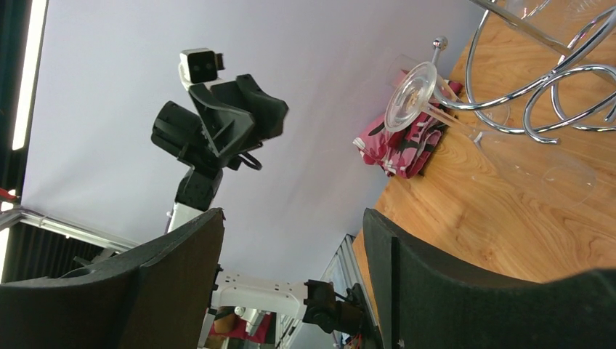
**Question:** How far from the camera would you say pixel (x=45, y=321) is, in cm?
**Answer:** 5.0 cm.

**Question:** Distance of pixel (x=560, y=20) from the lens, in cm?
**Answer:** 27.7 cm.

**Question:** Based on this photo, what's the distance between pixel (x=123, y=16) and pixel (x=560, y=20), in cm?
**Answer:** 83.7 cm.

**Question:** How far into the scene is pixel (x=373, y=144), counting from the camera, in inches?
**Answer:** 31.8 in.

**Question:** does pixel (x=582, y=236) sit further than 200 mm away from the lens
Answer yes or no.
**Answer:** Yes.

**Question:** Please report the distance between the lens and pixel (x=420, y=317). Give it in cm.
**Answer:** 7.4 cm.

